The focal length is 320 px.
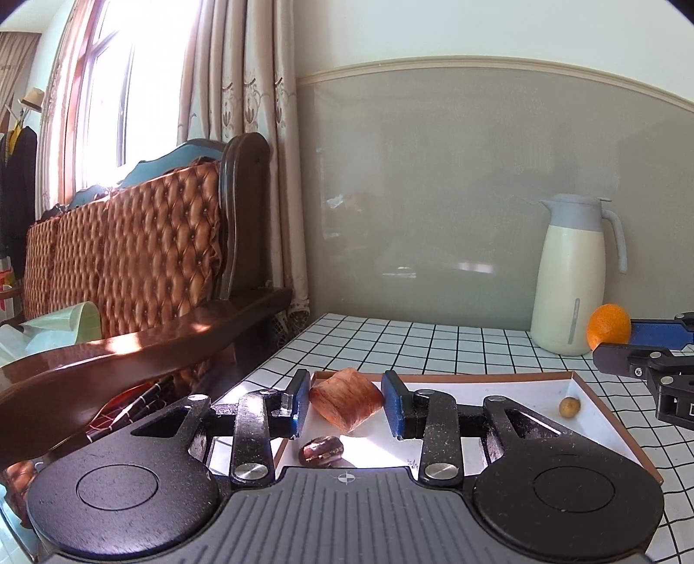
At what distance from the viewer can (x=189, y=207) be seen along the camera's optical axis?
597 millimetres

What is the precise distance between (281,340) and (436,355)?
37.5cm

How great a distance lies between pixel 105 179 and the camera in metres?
1.121

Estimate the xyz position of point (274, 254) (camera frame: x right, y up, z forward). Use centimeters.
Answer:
(-16.1, 10.0, 70.1)

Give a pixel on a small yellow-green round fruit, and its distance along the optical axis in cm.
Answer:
(569, 407), 30.3 cm

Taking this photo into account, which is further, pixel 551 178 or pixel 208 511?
pixel 551 178

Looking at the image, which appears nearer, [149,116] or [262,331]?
[262,331]

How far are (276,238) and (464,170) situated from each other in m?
0.424

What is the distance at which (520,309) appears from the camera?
1.986ft

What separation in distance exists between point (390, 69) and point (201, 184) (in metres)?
0.469

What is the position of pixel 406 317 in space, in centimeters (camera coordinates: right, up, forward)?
(12.9, -3.8, 69.9)

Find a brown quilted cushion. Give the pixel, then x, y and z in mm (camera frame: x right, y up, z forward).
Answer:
(143, 243), at (-477, 132, 648)

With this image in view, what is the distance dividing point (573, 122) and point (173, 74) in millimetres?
1273

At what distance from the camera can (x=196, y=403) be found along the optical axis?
0.089 m

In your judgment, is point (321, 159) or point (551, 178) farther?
point (321, 159)

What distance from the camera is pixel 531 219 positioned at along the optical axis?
556mm

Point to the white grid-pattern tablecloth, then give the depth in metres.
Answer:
(391, 343), 0.566 metres

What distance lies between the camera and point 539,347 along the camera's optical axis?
1.667 feet

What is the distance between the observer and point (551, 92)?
1.517 ft

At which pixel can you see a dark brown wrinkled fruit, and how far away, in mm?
(322,449), 264 mm

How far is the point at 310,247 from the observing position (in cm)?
73.8
